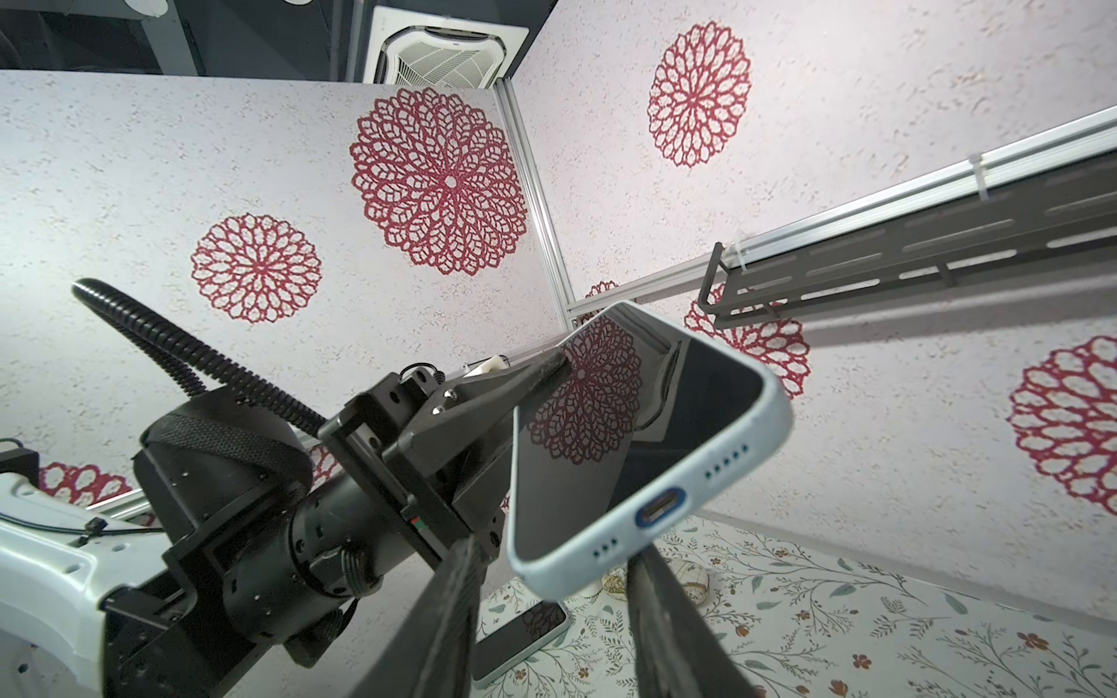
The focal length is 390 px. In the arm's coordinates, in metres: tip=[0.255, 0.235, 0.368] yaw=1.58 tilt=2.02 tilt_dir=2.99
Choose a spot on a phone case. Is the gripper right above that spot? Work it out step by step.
Phone case: at (750, 440)
Going straight down, the gripper lands at: (551, 562)
Gap right in the picture ≈ 0.049 m
Gap up in the picture ≈ -0.014 m (as if seen from straight overhead; perspective puts the point's pixel above the landing spot)
Picture right, in the arm's axes = (cos(yaw), sin(yaw)) = (cos(1.58), sin(1.58)) = (-0.009, 1.000)
Picture up, in the arm's axes = (-sin(yaw), cos(yaw)) = (-1.000, -0.009)
Move = gap right × picture right + gap up × picture up = 0.049 × (-0.009, 1.000) + (-0.014) × (-1.000, -0.009) = (0.014, 0.049) m
Goal = tip + move = (0.255, 0.235) + (0.014, 0.049) = (0.269, 0.284) m
Length of the move = √(0.014² + 0.049²) = 0.051 m
Lined up (within 0.02 m)? 0.051 ≥ 0.02, so no
